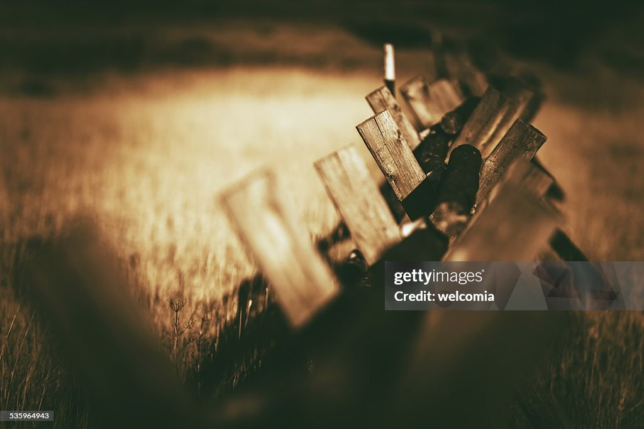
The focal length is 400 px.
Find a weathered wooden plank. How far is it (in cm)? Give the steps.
Location: (280, 247)
Edge pixels: (241, 181), (316, 310)
Size in the image = sqrt((316 - 241)^2 + (310 - 181)^2) = 149 px
Physical size: about 38.0 cm
Depth = focal length * physical size / size in the image = 400 * 38.0 / 149 = 102.0 cm
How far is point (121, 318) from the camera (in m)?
0.748
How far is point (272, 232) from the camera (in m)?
1.021
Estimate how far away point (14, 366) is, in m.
1.444
